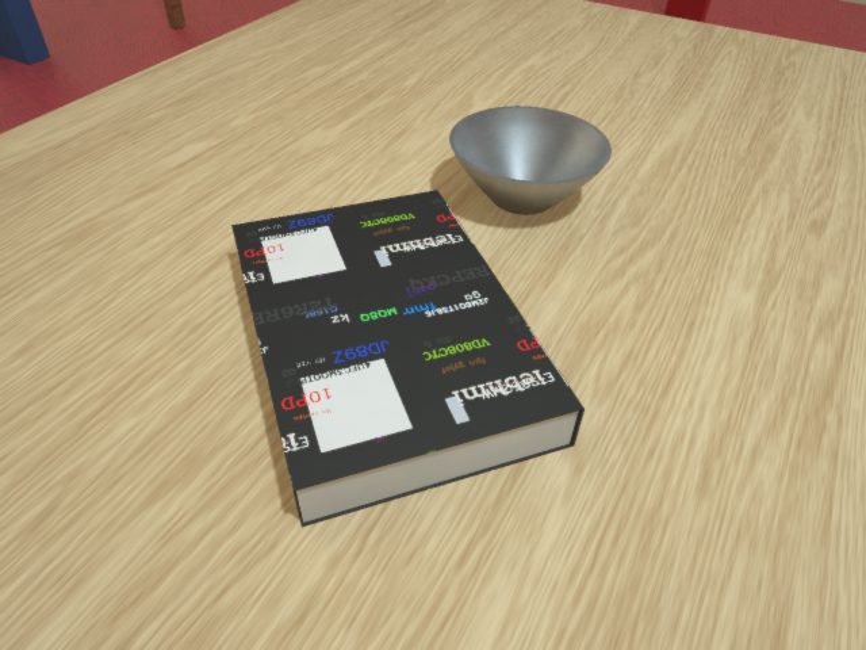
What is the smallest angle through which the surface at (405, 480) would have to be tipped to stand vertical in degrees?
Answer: 0 degrees.
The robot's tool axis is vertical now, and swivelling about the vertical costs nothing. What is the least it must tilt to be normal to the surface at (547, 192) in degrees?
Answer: 57 degrees.
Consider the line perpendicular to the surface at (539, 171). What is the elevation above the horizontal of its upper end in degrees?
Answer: 41 degrees.
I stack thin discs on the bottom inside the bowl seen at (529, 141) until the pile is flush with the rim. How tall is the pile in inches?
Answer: 2.1 in.
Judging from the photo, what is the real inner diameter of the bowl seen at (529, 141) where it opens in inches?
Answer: 5.1 in.
